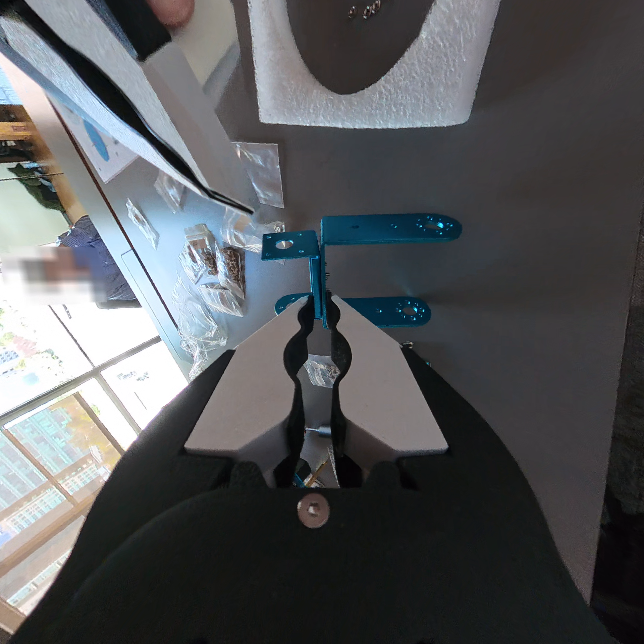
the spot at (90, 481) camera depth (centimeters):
286.0
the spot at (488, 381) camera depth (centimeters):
16.6
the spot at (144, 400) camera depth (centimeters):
324.3
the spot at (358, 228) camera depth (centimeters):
12.4
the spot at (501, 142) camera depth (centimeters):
11.2
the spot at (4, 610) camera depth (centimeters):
239.7
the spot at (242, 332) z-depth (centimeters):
35.6
